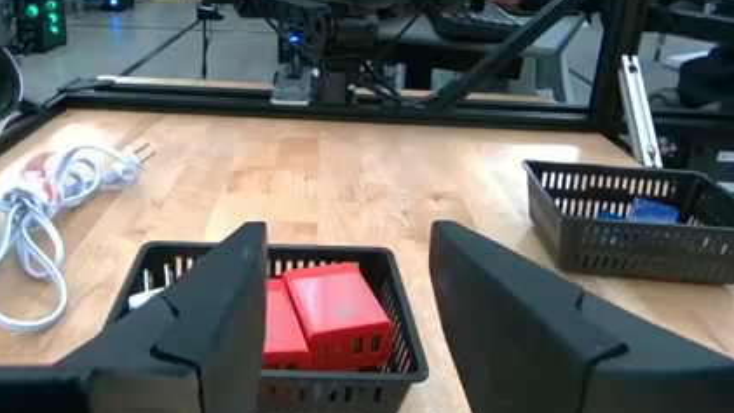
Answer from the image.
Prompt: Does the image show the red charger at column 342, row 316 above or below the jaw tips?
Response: Below

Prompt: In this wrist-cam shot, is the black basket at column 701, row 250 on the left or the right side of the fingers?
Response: Right

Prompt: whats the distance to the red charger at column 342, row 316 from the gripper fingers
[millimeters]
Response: About 193 mm

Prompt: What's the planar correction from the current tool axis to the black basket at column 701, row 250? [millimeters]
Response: Right 283 mm / down 156 mm

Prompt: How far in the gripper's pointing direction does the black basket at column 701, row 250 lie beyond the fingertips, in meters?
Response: About 0.257 m

